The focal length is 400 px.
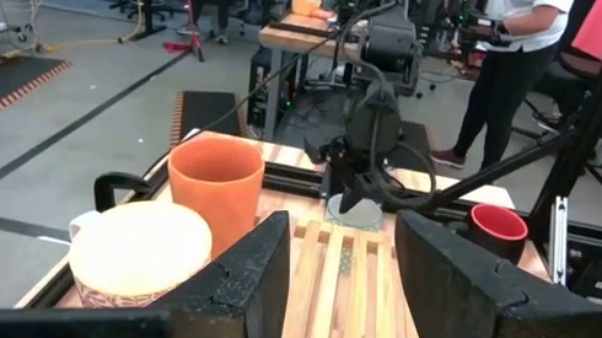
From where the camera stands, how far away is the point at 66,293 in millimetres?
563

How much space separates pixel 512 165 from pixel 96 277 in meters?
0.706

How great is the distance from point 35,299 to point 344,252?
0.409 metres

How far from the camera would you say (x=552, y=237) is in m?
0.676

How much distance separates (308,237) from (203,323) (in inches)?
16.63

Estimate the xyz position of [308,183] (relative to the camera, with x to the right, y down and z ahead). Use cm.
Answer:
(1.2, 2.2, 59.2)

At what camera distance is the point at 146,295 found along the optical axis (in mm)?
227

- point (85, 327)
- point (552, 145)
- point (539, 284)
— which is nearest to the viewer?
point (85, 327)

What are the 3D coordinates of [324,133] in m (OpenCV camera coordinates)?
(0.034, -0.050, 0.557)

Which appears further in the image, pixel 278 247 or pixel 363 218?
pixel 363 218

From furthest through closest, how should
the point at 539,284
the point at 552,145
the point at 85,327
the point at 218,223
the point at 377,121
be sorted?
1. the point at 552,145
2. the point at 377,121
3. the point at 218,223
4. the point at 539,284
5. the point at 85,327

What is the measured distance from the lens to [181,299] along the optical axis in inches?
2.44

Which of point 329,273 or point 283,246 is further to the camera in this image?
point 329,273

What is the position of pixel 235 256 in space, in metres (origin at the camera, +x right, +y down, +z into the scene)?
(-0.013, 0.017, 0.078)

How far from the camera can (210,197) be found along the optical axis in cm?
34.6

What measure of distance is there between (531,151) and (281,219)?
74.2 centimetres

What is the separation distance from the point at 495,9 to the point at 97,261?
2319 mm

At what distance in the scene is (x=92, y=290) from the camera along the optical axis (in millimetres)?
224

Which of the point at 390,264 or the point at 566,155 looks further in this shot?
the point at 566,155

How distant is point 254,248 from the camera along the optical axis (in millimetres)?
81

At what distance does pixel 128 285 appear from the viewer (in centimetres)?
23.2

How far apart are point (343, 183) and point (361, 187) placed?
1.14 inches

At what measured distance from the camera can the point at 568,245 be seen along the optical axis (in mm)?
753
